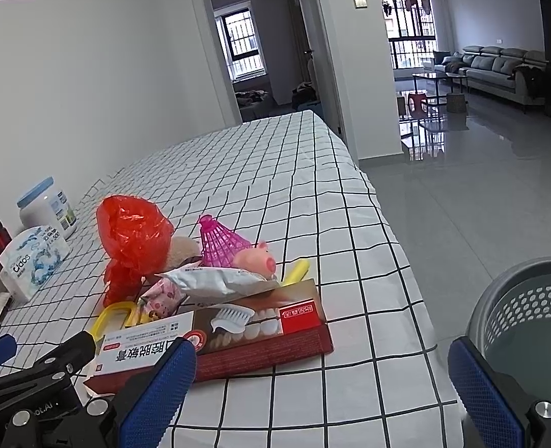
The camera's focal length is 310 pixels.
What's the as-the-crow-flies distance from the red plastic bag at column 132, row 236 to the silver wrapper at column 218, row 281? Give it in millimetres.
110 mm.

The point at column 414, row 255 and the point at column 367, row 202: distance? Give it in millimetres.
1098 mm.

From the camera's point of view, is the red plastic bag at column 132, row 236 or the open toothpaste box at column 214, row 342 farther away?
The red plastic bag.

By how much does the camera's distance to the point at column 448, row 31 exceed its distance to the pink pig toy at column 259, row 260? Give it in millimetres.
4954 mm.

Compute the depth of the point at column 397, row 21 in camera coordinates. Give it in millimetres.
5307 mm.

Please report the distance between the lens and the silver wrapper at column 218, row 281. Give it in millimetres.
260 mm.

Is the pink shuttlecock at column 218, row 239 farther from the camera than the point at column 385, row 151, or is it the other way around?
The point at column 385, row 151.

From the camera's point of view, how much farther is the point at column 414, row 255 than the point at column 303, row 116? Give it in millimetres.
355 mm.

